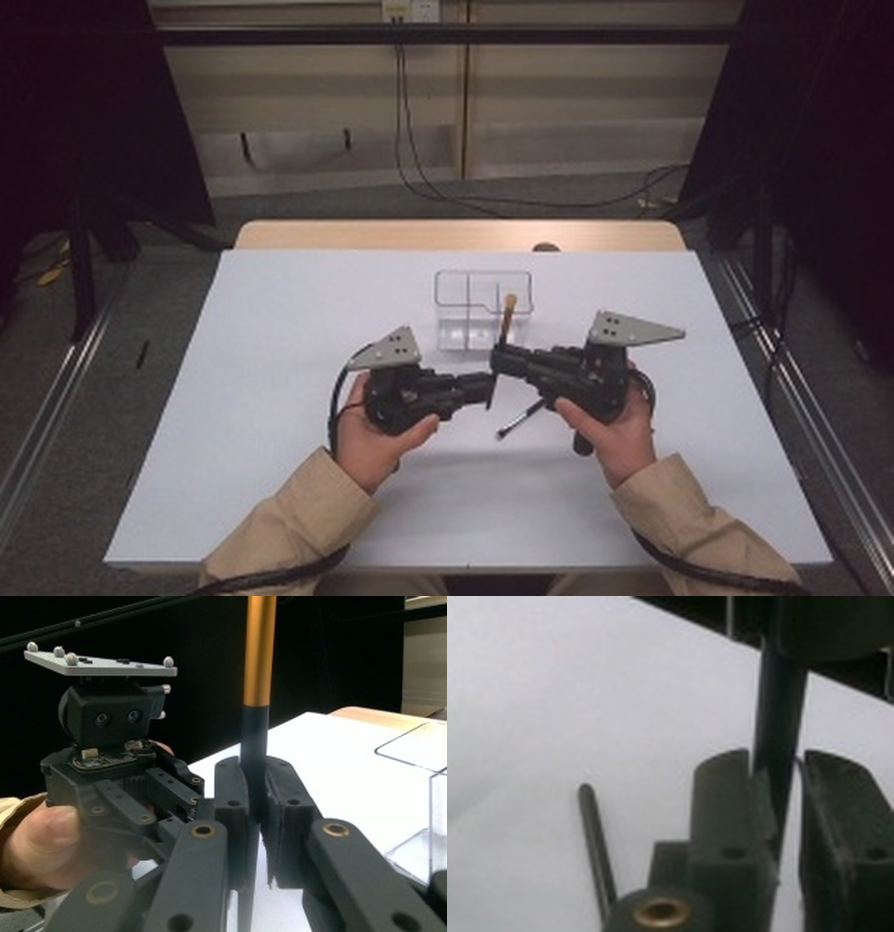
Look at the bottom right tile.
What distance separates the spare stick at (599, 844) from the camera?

Seen from the camera, the spare stick at (599, 844) lies at a depth of 265 millimetres.

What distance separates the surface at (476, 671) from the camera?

Seen from the camera, the surface at (476, 671) lies at a depth of 363 millimetres.

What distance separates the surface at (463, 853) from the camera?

Seen from the camera, the surface at (463, 853) lies at a depth of 249 millimetres.

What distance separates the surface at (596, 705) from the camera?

Seen from the camera, the surface at (596, 705) lies at a depth of 366 millimetres.

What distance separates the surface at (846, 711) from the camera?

Seen from the camera, the surface at (846, 711) lies at a depth of 450 millimetres.

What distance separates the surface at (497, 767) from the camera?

Seen from the camera, the surface at (497, 767) lies at a depth of 298 millimetres.

